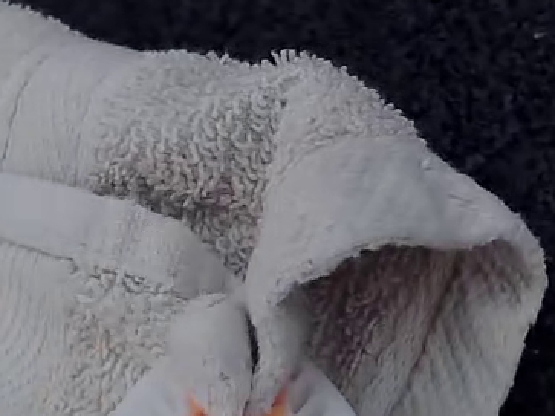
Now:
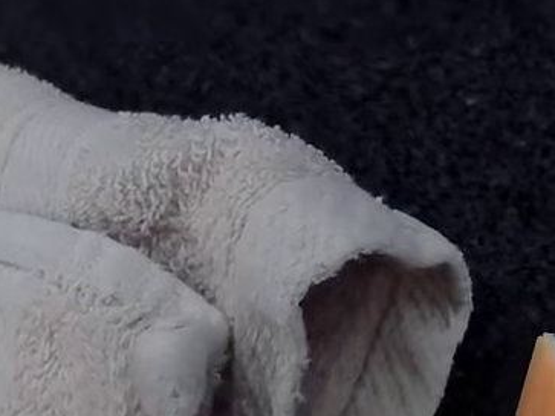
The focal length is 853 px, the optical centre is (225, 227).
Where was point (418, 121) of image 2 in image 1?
[479, 57]
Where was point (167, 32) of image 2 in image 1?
out of view
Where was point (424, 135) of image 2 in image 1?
[487, 73]
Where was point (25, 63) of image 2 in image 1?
out of view
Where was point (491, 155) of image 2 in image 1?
out of view
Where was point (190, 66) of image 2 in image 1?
out of view
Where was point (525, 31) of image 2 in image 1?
out of view
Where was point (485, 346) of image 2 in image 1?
out of view
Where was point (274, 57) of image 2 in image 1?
out of view
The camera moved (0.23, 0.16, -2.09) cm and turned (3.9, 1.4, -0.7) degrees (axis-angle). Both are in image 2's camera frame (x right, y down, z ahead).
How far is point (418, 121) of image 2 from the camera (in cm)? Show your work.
Same point in image 1: (479, 57)
Lens distortion: too large to triangulate
Depth by eye ≈ 14.6 cm
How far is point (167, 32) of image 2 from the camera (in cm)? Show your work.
Same point in image 1: out of view, so can't triangulate
Depth by eye ≈ 17.9 cm
